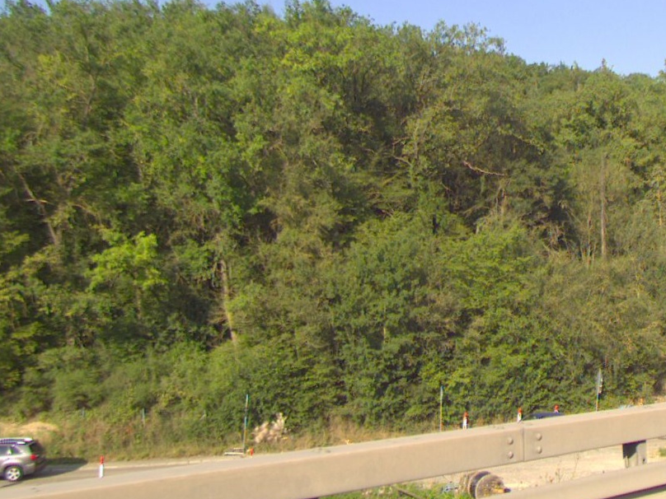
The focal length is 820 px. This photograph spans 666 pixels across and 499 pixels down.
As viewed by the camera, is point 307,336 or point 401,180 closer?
point 307,336

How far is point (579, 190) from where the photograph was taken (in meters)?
68.3

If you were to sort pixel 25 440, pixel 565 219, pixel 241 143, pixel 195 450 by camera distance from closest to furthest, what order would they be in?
pixel 25 440 < pixel 195 450 < pixel 241 143 < pixel 565 219

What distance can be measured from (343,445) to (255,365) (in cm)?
628

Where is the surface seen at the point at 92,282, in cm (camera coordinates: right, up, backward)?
(-1268, -182, -4684)

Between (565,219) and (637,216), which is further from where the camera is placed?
(565,219)

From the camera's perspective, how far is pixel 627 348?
161 ft

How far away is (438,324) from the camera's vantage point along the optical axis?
46.4 m

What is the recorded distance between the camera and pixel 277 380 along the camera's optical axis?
147 ft

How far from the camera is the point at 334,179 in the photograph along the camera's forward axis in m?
51.1

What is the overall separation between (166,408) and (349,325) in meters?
10.6

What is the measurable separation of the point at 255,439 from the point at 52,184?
22435 millimetres

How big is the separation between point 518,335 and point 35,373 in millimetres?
26706

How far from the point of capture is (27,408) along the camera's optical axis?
1921 inches

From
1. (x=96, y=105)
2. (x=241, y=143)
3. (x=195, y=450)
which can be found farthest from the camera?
(x=96, y=105)

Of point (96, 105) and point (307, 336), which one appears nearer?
point (307, 336)

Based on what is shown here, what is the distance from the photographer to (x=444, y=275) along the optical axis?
47.8m

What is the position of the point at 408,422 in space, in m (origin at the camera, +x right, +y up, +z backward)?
(4.35, -9.47, -46.26)

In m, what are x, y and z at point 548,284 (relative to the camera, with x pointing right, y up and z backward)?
(13.08, -2.04, -48.37)

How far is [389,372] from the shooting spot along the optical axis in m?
45.4

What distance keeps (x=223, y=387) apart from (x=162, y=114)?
57.1 feet

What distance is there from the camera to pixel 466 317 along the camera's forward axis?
5306 cm

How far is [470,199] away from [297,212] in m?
23.2
